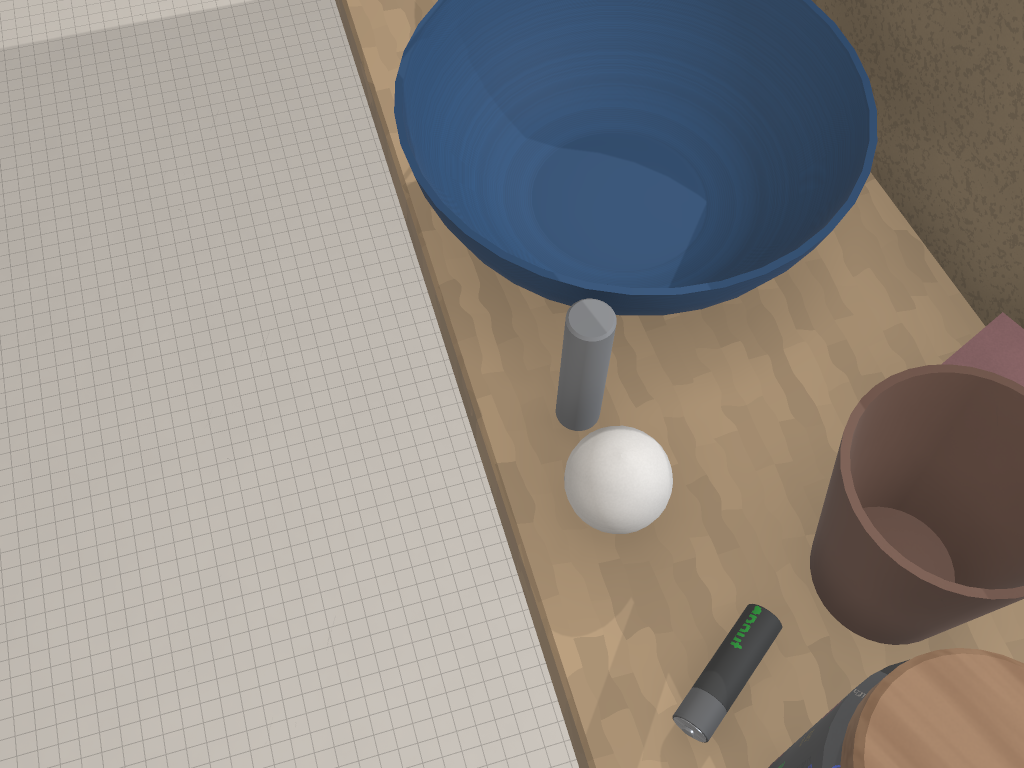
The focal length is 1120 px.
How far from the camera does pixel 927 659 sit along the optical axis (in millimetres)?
274

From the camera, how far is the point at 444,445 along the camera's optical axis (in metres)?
1.226

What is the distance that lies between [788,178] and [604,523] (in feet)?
0.592

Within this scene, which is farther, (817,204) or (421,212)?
(421,212)

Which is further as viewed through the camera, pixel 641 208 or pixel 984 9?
pixel 641 208

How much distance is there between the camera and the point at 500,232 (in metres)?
0.476

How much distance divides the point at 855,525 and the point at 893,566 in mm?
16

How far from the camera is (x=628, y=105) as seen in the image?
1.705 ft

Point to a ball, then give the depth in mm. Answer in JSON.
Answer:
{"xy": [618, 479], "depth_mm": 392}

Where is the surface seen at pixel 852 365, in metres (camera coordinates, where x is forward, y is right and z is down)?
(0.461, 0.140, -0.008)

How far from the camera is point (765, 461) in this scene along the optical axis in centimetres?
43.9

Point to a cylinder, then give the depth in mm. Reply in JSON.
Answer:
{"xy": [584, 363], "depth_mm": 397}

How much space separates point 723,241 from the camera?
48.3cm

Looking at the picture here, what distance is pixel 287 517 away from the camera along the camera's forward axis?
1.181 meters

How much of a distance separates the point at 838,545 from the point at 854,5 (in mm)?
249

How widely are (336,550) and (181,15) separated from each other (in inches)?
32.65

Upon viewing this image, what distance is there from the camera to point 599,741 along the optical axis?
0.385 meters

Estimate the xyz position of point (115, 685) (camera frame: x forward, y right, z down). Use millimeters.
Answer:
(1091, -387, 294)

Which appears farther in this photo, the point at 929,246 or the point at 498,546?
the point at 498,546
